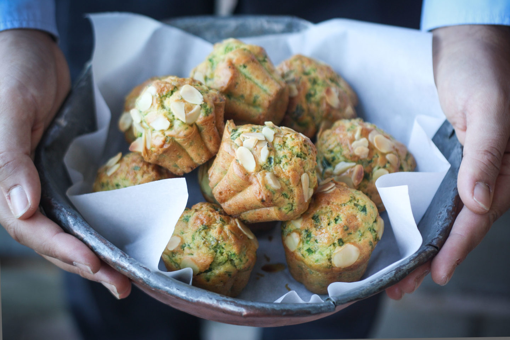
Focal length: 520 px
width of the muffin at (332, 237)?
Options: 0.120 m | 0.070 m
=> 0.070 m
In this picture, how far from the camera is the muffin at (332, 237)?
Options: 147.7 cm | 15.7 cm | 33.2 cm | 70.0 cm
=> 33.2 cm
